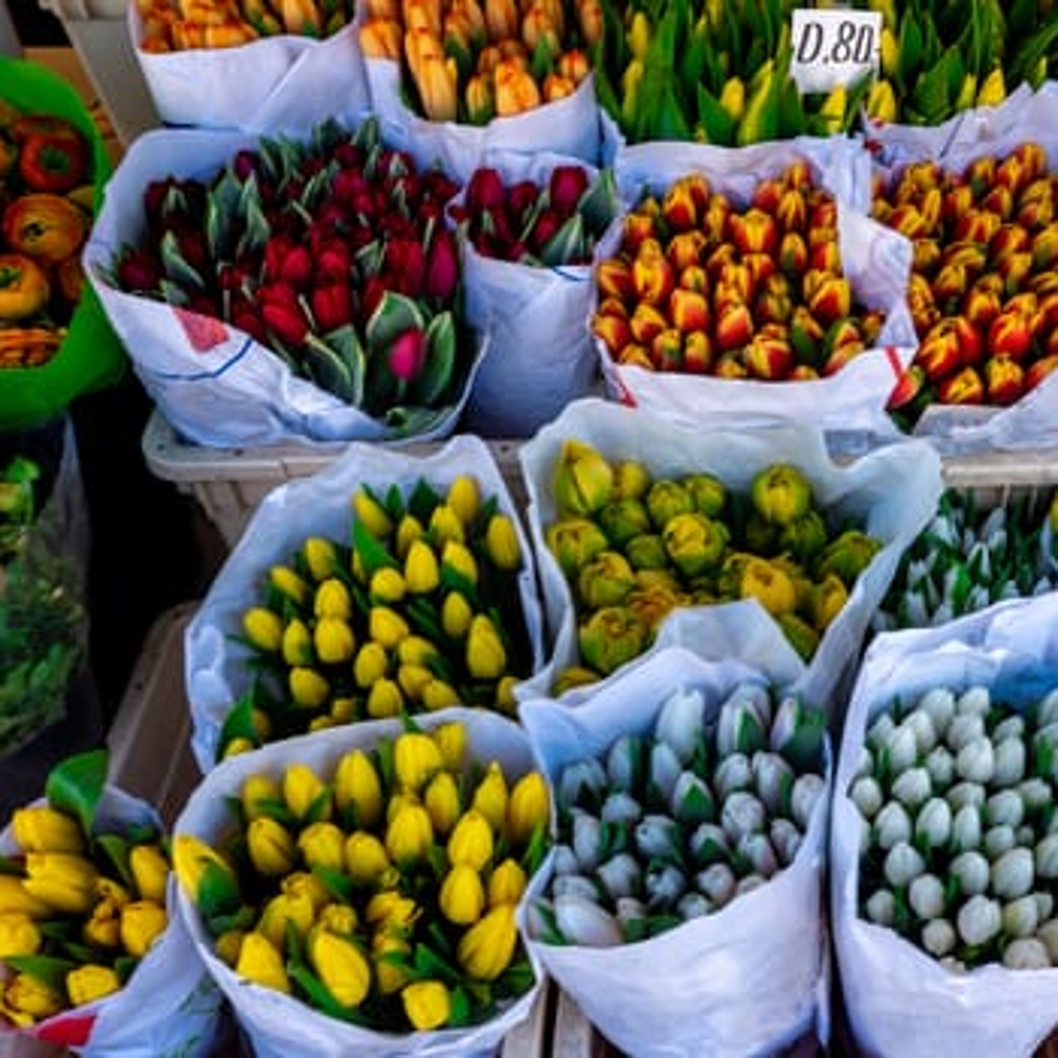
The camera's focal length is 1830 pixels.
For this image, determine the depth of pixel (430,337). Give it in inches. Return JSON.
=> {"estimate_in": 62.1}
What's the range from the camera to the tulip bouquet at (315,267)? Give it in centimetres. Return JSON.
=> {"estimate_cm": 156.1}
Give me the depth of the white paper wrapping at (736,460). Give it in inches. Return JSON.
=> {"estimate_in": 61.3}
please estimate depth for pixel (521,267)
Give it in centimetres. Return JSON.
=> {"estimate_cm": 158.8}
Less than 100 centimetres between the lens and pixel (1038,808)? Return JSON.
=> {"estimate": false}
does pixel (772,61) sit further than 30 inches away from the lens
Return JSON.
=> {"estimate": true}
